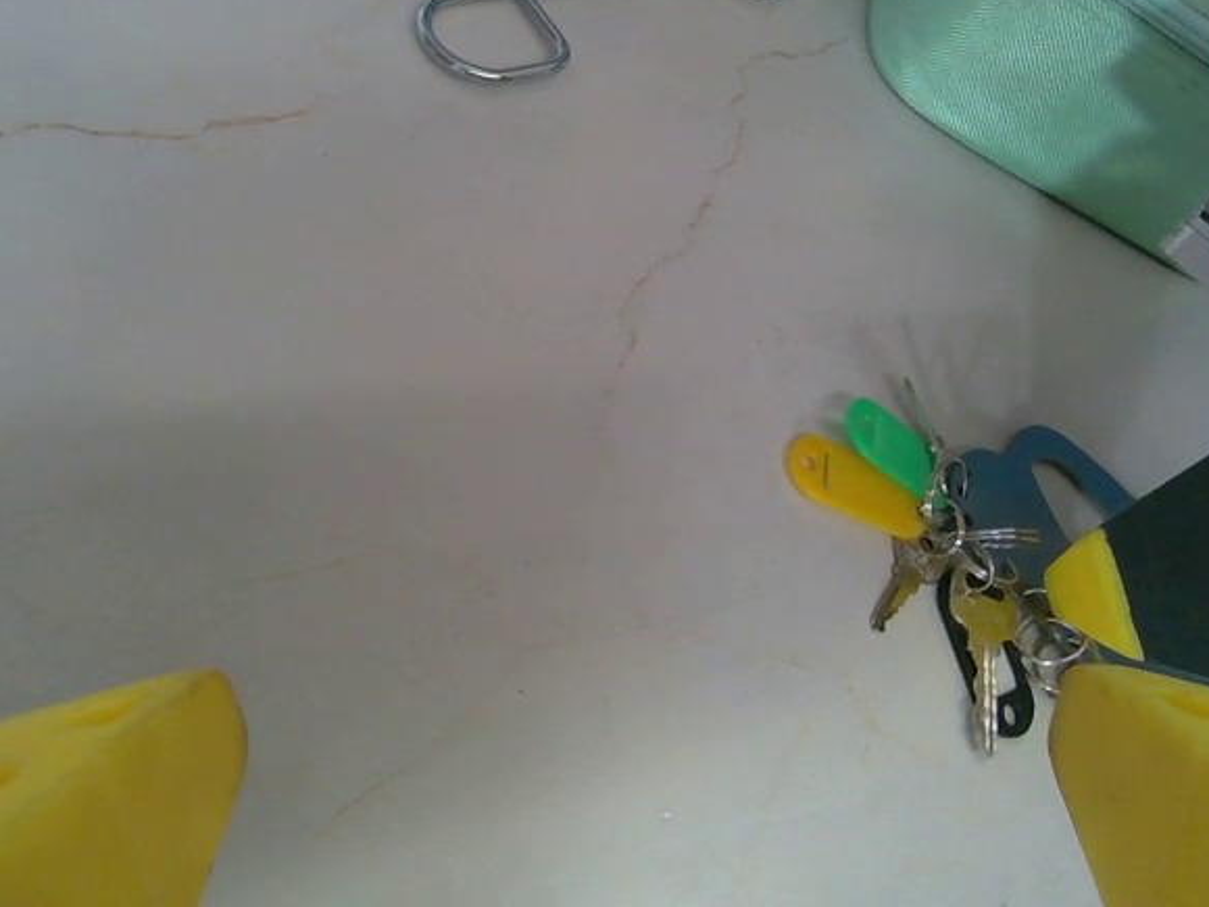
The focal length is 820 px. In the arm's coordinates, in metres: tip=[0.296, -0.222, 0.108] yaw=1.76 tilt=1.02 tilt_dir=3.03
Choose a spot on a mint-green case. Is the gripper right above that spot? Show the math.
Mint-green case: pixel (1105, 51)
Where the gripper would land: (449, 774)
Error right in the image ~ 0.198 m
Error up in the image ~ 0.243 m
Image right, in the arm's axes = (cos(yaw), sin(yaw)) = (cos(1.76), sin(1.76)) = (-0.188, 0.982)
Image up, in the arm's axes = (-sin(yaw), cos(yaw)) = (-0.982, -0.188)
Move = error right * image right + error up * image up = 0.198 * (-0.188, 0.982) + 0.243 * (-0.982, -0.188) = (-0.276, 0.149) m
Goal = tip + move = (0.296, -0.222) + (-0.276, 0.149) = (0.020, -0.073) m
Length of the move = sqrt((-0.276)**2 + 0.149**2) = 0.314 m
Lined up (within 0.02 m)? 0.314 >= 0.02, so no
